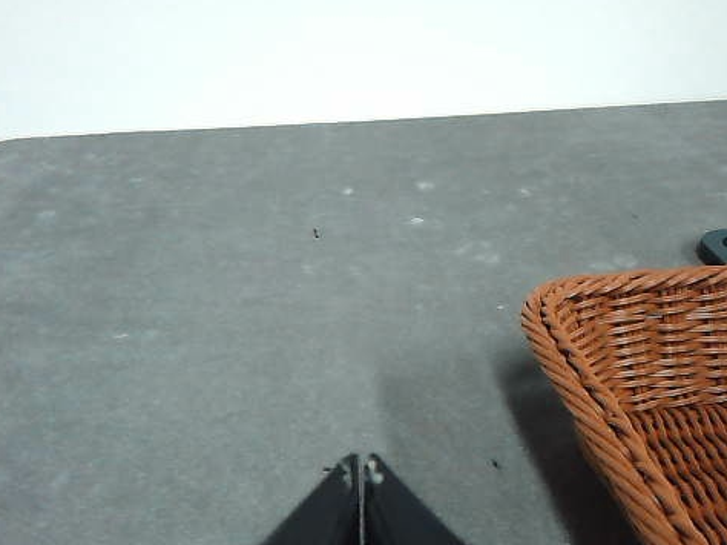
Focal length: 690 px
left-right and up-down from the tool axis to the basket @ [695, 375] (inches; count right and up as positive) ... (5.9, -2.2)
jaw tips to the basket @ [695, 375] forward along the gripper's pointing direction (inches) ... 6.9
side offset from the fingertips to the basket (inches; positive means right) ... 5.9
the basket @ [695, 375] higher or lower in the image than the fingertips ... higher
